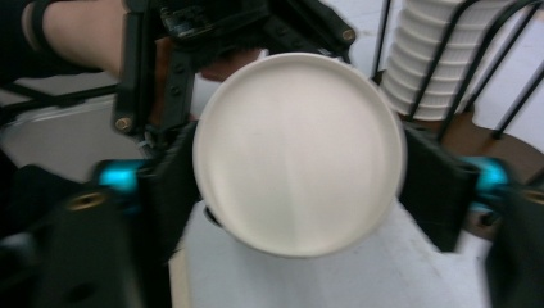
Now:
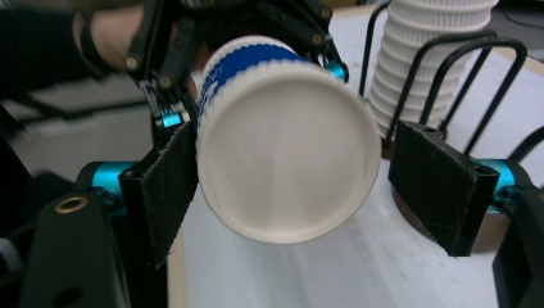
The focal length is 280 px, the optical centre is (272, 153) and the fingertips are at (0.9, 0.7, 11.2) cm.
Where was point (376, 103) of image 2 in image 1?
[396, 76]
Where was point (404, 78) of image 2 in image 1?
[434, 45]
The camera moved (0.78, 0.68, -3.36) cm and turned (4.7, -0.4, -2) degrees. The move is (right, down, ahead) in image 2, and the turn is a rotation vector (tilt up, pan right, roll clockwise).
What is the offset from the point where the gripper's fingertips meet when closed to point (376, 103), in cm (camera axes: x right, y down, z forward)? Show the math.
In image 1: (396, 76)
Lens distortion: small
Without the rotation = (396, 76) rotated by (-4.7, 0.4, 2) degrees = (398, 104)
Shift in x = 398 − 376 = 22 px
Pixels from centre = 398 − 272 = 126 px
Depth = (focal length × move right − pixels from centre × move ahead) / shift = (280 × 0.78 − 126 × (-3.36)) / 22 = (218.4 − (-423.36)) / 22 = 641.76 / 22 = 29.2 cm
Right of the camera = (x − centre x) × depth / focal length = (376 − 272) × 29.2 / 280 = 10.8 cm
Down from the camera = (y − centre y) × depth / focal length = (103 − 153) × 29.2 / 280 = -5.2 cm
From the fingertips = (right, down, depth) − fingertips = (10.8, -5.2, 29.2) − (0.9, 0.7, 11.2) = (9.9, -5.9, 18.0) cm
Would closing now pinch that exact spot? no
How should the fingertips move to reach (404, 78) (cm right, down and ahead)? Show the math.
In image 1: (434, 45)
Lens distortion: small
Without the rotation = (434, 45) rotated by (-4.7, 0.4, 2) degrees = (435, 76)
Shift in x = 435 − 404 = 31 px
Pixels from centre = 435 − 272 = 163 px
Depth = (focal length × move right − pixels from centre × move ahead) / shift = (280 × 0.78 − 163 × (-3.36)) / 31 = (218.4 − (-547.68)) / 31 = 766.08 / 31 = 24.7 cm
Right of the camera ≈ 11.8 cm
Down from the camera ≈ -6.6 cm
From the fingertips = (right, down, depth) − fingertips = (11.8, -6.6, 24.7) − (0.9, 0.7, 11.2) = (10.9, -7.3, 13.5) cm
Would closing now pinch that exact spot? no
